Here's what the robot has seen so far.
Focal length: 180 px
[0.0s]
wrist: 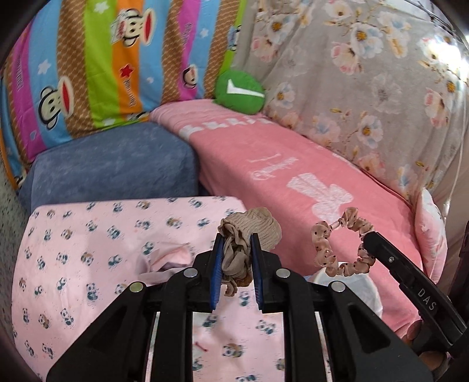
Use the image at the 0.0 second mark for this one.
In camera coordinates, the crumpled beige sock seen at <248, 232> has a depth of 5 inches.
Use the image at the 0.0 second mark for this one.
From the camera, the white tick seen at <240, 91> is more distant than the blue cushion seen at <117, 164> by 21 inches.
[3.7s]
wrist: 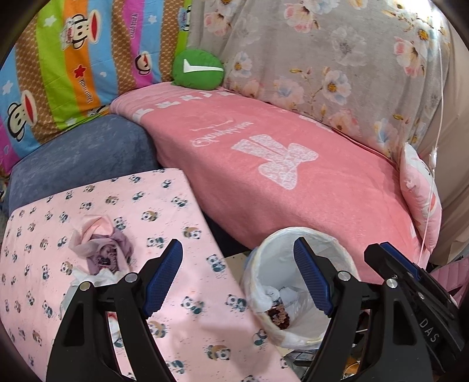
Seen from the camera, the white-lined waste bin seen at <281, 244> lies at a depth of 15 inches.
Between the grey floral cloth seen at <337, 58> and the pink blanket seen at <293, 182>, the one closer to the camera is the pink blanket.
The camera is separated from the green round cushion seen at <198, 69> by 37 inches.
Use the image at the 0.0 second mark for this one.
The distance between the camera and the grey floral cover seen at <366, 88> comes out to 25 inches.
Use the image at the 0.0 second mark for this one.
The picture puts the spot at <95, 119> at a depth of 23 inches.
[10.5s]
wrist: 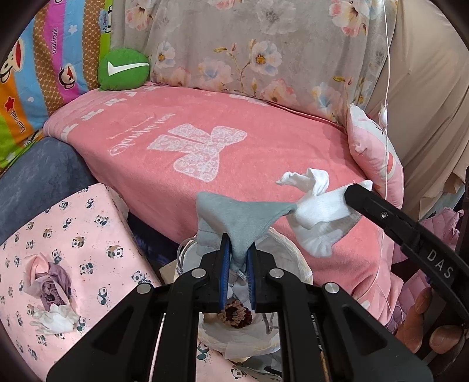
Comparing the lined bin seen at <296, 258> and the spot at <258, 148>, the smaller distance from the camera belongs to the lined bin seen at <296, 258>.
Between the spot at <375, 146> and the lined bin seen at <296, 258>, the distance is 18 inches.
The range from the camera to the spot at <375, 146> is 18 inches.
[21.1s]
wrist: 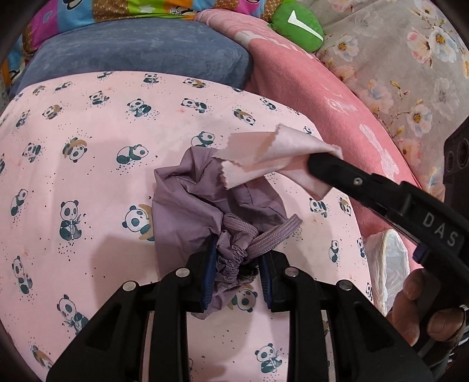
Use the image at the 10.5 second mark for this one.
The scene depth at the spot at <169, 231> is 19 inches.
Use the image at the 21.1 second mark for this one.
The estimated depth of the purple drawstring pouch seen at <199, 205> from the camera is 5 inches.
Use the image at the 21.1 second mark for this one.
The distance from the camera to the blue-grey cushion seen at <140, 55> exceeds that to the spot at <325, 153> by 7 inches.
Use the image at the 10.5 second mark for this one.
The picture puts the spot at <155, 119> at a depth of 22 inches.
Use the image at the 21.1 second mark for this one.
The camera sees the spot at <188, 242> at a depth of 5 inches.
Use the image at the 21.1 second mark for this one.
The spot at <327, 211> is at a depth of 9 inches.
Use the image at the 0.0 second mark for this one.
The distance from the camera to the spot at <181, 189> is 30 inches.
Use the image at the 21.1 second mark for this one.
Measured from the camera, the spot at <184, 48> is 14 inches away.
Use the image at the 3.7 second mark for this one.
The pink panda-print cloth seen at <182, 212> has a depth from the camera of 15 inches.
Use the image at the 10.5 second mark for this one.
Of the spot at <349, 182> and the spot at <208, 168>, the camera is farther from the spot at <349, 182>.
